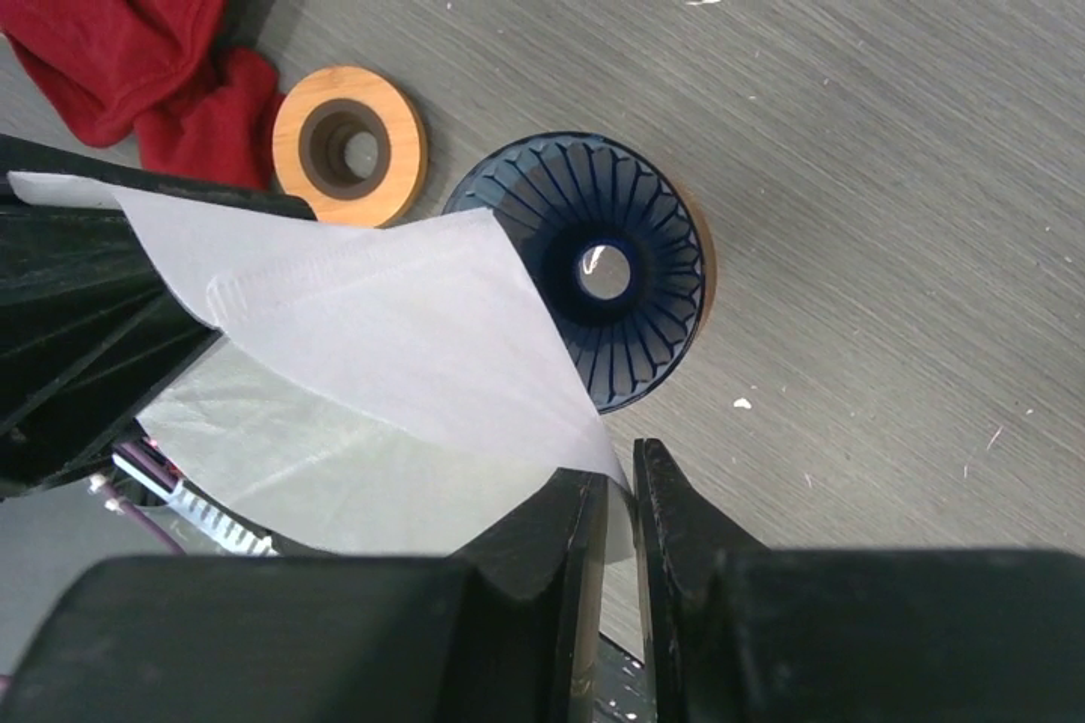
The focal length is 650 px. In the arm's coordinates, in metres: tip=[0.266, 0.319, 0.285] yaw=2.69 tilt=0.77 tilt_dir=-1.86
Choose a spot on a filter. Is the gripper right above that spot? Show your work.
Filter: at (600, 222)
Going straight down, the gripper lands at: (654, 397)
Error right in the image ≈ -0.028 m
Error up in the image ≈ 0.064 m
Image right, in the arm's axes = (cos(yaw), sin(yaw)) = (cos(2.69), sin(2.69)) = (-0.900, 0.436)
Image up, in the arm's axes = (-sin(yaw), cos(yaw)) = (-0.436, -0.900)
Move = error right * image right + error up * image up = -0.028 * (-0.900, 0.436) + 0.064 * (-0.436, -0.900) = (-0.003, -0.070) m
New position = tip + move = (0.266, 0.319) + (-0.003, -0.070) = (0.263, 0.249) m
Distance to move = sqrt((-0.003)^2 + (-0.070)^2) = 0.070 m
Lined up (within 0.02 m)? 0.070 >= 0.02, so no
